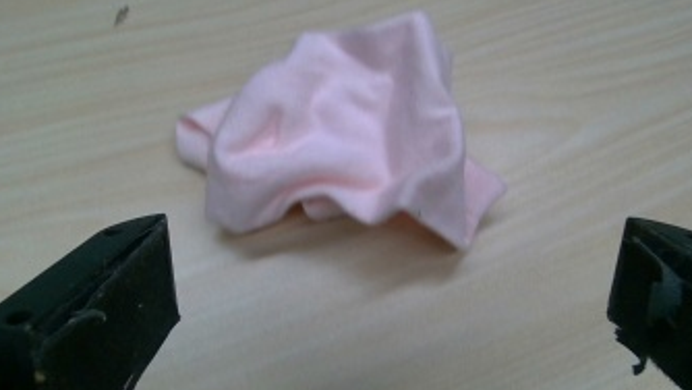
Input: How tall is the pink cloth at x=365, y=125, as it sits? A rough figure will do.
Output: approximately 0.05 meters
